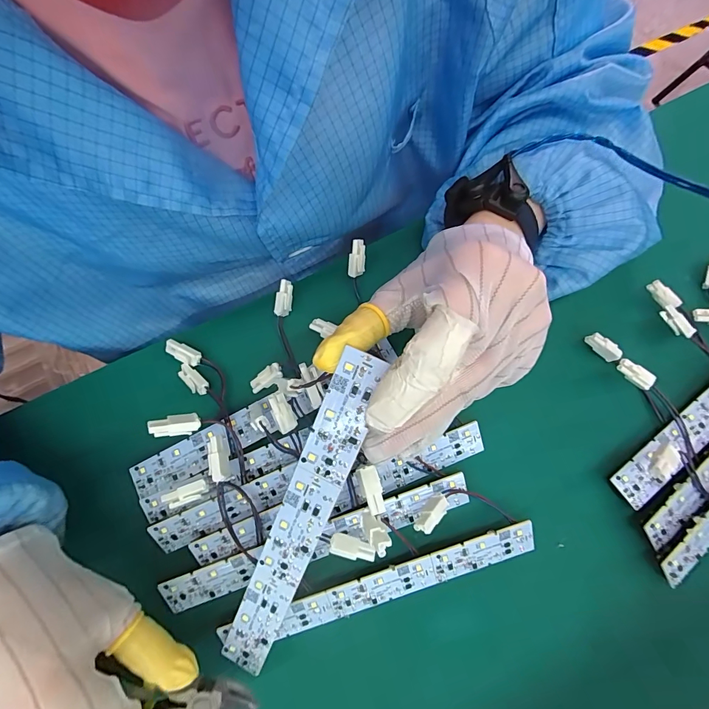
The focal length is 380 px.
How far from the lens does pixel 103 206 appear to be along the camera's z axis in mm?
190

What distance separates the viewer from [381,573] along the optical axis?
0.737 feet

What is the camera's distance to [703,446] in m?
0.252

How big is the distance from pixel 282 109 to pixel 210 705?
278 mm

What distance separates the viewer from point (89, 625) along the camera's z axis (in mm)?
166

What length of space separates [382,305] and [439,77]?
18.1 cm

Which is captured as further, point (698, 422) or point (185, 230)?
point (698, 422)

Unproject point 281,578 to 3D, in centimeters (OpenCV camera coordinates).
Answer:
(-3.7, 11.4, 19.6)

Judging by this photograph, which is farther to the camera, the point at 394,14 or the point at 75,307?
the point at 75,307

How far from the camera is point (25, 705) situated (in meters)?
0.141

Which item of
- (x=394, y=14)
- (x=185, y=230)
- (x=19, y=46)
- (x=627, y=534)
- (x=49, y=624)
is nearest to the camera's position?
(x=19, y=46)

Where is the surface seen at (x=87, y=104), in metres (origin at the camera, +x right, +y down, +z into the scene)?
(-0.108, -0.101, 0.155)

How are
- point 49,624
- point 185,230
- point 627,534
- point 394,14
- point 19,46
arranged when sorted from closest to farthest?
point 19,46 < point 49,624 < point 394,14 < point 185,230 < point 627,534

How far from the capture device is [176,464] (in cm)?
25.2

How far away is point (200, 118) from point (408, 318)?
0.146 meters

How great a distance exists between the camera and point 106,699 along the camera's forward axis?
15.6 centimetres

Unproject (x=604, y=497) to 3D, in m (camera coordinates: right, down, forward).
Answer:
(0.164, 0.094, 0.251)

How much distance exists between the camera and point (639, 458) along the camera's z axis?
24.9cm

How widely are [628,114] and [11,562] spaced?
44.2 centimetres

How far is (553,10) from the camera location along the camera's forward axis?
23.4 cm

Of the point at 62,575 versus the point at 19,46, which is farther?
the point at 62,575

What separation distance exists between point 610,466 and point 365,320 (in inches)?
8.19

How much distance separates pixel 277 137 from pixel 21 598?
0.224 m
